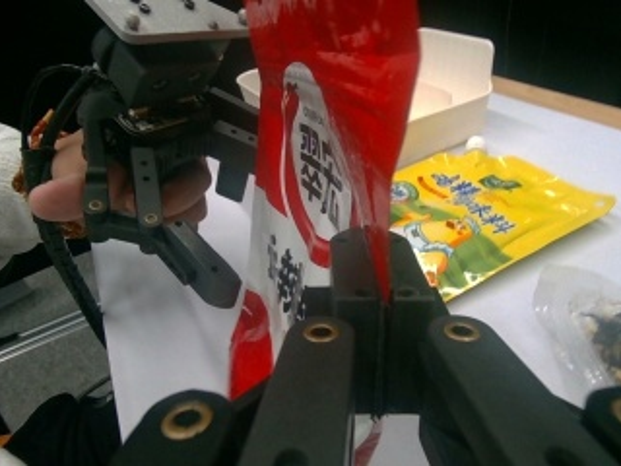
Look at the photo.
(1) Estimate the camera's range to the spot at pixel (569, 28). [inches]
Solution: Around 56.5 inches.
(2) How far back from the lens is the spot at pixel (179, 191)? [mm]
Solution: Around 241 millimetres.
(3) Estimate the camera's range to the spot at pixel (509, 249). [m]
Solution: Around 0.279 metres.
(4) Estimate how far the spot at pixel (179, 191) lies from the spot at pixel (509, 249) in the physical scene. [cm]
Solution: Around 21.4 centimetres.
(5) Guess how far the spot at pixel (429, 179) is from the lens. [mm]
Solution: Around 364 millimetres.
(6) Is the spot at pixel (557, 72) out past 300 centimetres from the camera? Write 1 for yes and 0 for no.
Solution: 0
